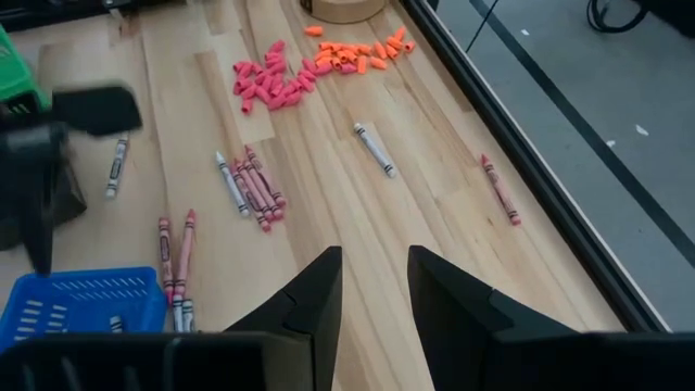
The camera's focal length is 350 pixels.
Of the blue basket @ (63, 303) and the magenta crayon @ (276, 194), the manipulator's fingertips sit nearer to the magenta crayon.
